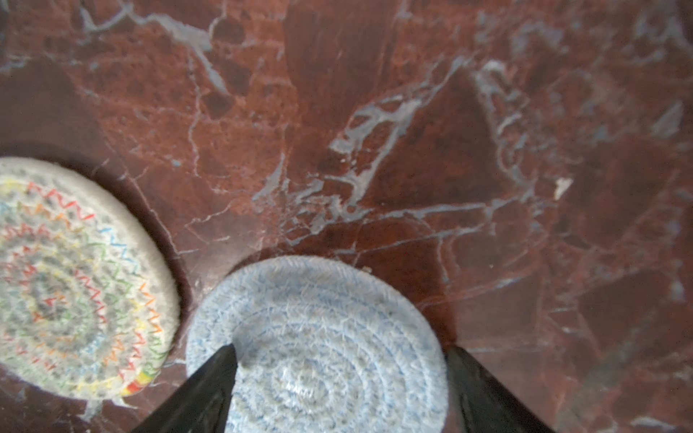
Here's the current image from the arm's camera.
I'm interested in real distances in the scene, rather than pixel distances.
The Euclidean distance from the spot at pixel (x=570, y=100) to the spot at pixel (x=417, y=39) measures forty-seven millimetres.
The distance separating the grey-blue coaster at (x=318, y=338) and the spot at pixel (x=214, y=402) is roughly thirty-eight millimetres.
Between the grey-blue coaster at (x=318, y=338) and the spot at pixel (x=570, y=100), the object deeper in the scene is the grey-blue coaster at (x=318, y=338).
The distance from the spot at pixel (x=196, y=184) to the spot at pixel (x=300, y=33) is fifty-nine millimetres.
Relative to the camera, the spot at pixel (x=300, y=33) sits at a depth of seventy-three millimetres.
